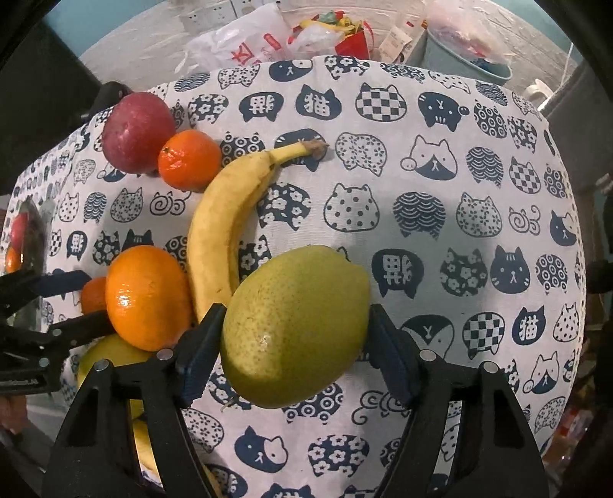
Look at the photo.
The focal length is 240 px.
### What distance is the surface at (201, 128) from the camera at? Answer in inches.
7.0

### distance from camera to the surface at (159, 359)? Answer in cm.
6.9

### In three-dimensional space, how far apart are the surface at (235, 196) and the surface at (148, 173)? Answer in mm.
119

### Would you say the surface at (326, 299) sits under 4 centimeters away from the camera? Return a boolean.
false

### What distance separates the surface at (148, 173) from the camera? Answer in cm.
18.6

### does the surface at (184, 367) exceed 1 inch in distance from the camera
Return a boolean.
true

